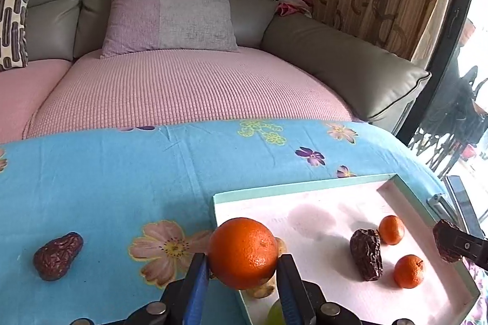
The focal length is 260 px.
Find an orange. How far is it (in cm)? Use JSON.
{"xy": [241, 248], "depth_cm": 11.0}
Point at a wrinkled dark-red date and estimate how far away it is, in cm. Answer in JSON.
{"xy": [366, 242], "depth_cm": 23.0}
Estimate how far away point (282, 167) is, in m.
0.339
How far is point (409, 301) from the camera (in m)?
0.220
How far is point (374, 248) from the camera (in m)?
0.228
